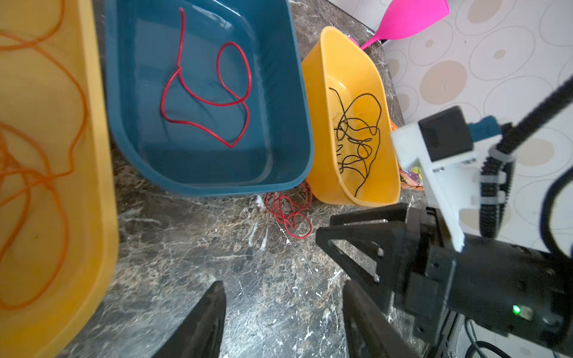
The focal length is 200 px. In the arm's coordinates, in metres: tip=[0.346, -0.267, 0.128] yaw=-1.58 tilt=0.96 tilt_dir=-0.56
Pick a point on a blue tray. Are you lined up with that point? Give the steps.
Blue tray: at (183, 160)
Going straight down, the gripper lands at: (203, 272)
Gap right in the picture ~ -0.031 m
Gap up in the picture ~ 0.093 m
Picture right, in the arm's axes = (cos(yaw), sin(yaw)) = (cos(-1.58), sin(-1.58)) = (-0.009, -1.000)
Picture up, in the arm's axes = (-sin(yaw), cos(yaw)) = (1.000, -0.009)
Move = gap right * picture right + gap up * picture up = -0.031 * (-0.009, -1.000) + 0.093 * (1.000, -0.009) = (0.093, 0.030) m
Target = tip + move = (0.346, -0.267) + (0.093, 0.030) = (0.439, -0.237) m
Distance to move = sqrt(0.093**2 + 0.030**2) = 0.098 m
Lined up (within 0.02 m)? 0.098 >= 0.02, so no
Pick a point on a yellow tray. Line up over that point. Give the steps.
Yellow tray: at (337, 65)
Going straight down, the gripper lands at: (203, 272)
Gap right in the picture ~ 0.180 m
Gap up in the picture ~ 0.302 m
Picture right, in the arm's axes = (cos(yaw), sin(yaw)) = (cos(-1.58), sin(-1.58)) = (-0.009, -1.000)
Picture up, in the arm's axes = (-sin(yaw), cos(yaw)) = (1.000, -0.009)
Move = gap right * picture right + gap up * picture up = 0.180 * (-0.009, -1.000) + 0.302 * (1.000, -0.009) = (0.300, -0.183) m
Target = tip + move = (0.346, -0.267) + (0.300, -0.183) = (0.646, -0.450) m
Distance to move = sqrt(0.300**2 + (-0.183)**2) = 0.351 m
Already lined up (within 0.02 m)? 0.351 >= 0.02, so no
